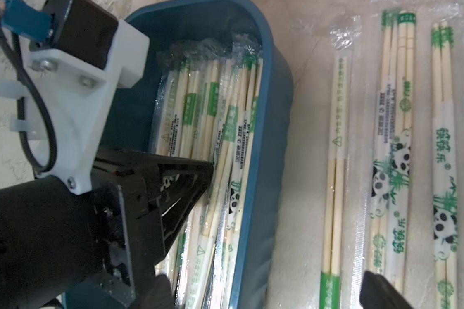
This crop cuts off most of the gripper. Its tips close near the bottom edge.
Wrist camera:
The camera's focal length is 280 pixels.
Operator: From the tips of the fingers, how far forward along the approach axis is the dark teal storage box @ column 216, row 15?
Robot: about 6.1in
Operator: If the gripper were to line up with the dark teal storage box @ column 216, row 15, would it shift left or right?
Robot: left
